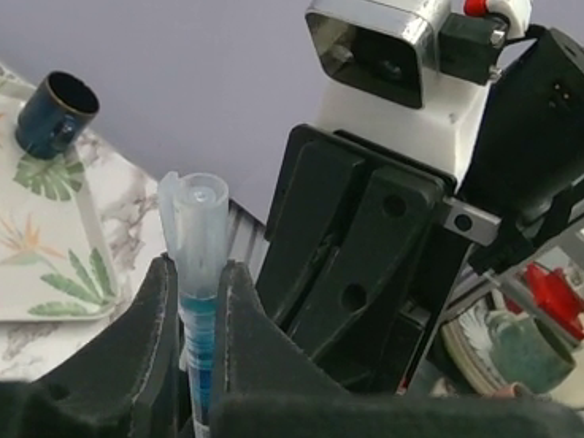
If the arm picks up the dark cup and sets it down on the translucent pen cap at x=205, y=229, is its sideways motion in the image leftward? no
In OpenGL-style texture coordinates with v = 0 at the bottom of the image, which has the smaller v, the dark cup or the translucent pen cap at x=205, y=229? the translucent pen cap
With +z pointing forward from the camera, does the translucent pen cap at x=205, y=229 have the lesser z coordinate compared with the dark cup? yes
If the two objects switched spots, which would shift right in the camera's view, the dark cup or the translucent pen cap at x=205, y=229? the dark cup
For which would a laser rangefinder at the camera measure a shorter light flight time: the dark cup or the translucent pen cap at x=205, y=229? the translucent pen cap
